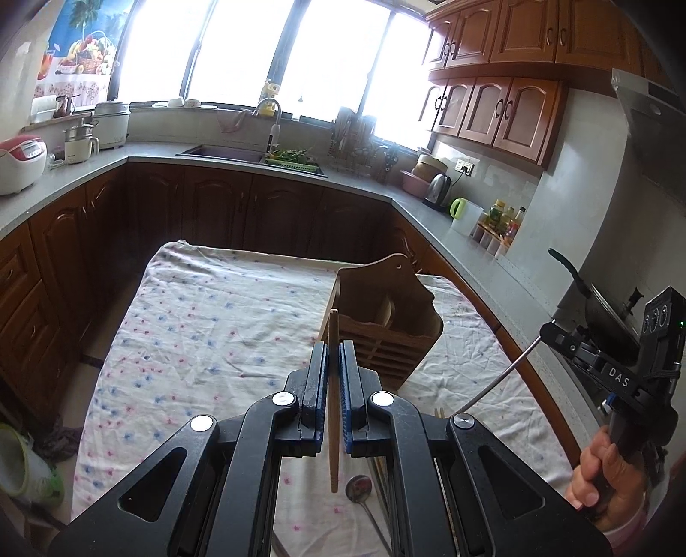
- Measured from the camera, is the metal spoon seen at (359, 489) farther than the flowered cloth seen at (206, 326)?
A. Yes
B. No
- B.
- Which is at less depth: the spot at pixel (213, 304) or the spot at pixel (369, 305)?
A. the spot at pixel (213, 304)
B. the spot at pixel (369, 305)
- B.
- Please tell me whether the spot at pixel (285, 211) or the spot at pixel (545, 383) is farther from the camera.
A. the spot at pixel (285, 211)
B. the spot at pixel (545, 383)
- A.
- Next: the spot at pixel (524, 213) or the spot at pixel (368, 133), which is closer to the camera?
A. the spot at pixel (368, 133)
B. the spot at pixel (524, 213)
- B.
